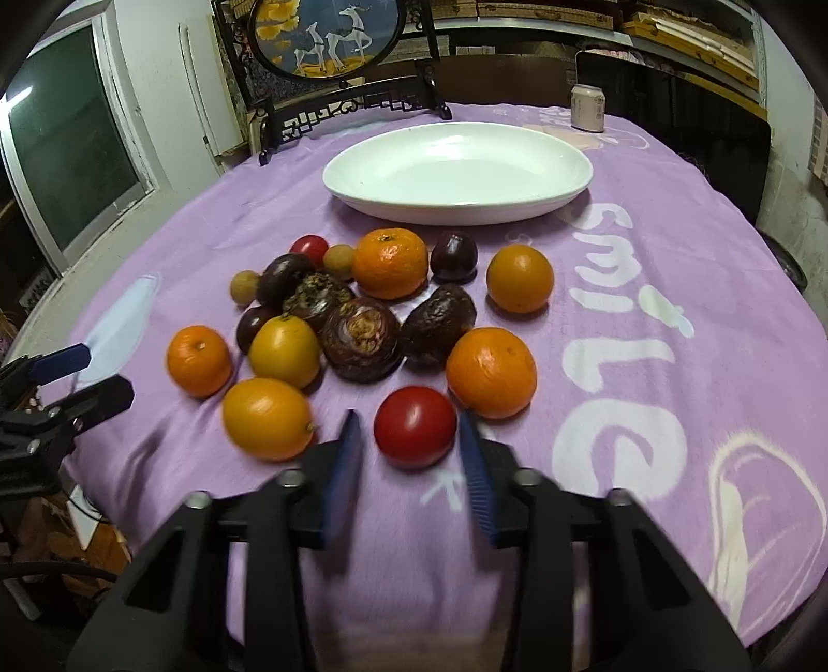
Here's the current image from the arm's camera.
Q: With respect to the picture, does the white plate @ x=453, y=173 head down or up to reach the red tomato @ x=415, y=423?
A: down
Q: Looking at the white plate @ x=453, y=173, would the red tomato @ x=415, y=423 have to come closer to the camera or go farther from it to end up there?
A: farther
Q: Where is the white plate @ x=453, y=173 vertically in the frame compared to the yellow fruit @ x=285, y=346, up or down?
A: up
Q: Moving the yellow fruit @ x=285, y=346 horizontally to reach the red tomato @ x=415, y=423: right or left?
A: right
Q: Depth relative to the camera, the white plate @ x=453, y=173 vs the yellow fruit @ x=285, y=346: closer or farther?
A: farther
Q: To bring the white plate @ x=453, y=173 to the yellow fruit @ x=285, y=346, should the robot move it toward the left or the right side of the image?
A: left
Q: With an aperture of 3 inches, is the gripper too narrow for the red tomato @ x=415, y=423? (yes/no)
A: no
